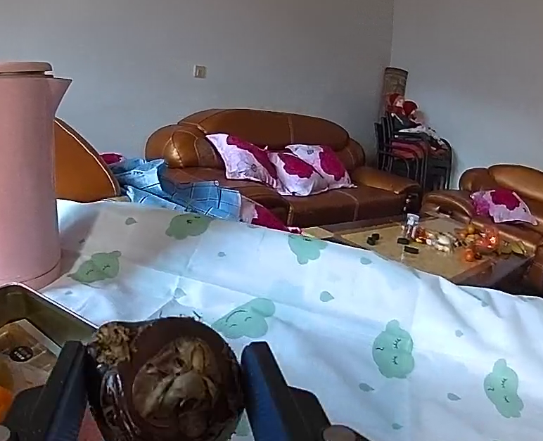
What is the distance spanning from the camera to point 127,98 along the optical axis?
2594 mm

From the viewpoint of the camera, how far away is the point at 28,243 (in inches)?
14.64

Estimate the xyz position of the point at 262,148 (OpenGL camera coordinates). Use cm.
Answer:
(-4.9, 46.8, -281.9)

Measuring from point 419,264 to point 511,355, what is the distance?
134.2 cm

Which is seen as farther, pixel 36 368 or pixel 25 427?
pixel 36 368

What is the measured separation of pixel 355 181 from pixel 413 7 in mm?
2379

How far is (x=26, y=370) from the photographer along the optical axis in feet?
0.871

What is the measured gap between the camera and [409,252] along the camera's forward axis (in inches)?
70.29

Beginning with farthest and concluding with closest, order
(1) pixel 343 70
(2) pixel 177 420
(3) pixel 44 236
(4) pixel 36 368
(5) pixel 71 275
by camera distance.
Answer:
(1) pixel 343 70, (5) pixel 71 275, (3) pixel 44 236, (4) pixel 36 368, (2) pixel 177 420

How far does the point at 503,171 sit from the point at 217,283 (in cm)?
381.1

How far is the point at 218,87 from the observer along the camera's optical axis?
306.5 centimetres

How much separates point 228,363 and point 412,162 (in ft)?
13.428

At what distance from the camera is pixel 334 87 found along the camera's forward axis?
3.959m

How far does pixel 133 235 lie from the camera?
0.469 metres

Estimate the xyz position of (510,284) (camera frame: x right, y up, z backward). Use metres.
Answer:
(1.203, -0.286, -1.887)

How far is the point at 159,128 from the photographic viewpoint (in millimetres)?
2804

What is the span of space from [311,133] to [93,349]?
3455mm

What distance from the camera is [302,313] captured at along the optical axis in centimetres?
41.5

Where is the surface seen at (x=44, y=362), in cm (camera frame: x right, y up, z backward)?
(-16.7, -10.9, -28.0)

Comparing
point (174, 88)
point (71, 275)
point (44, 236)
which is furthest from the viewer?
point (174, 88)

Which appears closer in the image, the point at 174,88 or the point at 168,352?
the point at 168,352

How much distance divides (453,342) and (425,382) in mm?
58

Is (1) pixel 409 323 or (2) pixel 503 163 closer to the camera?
(1) pixel 409 323
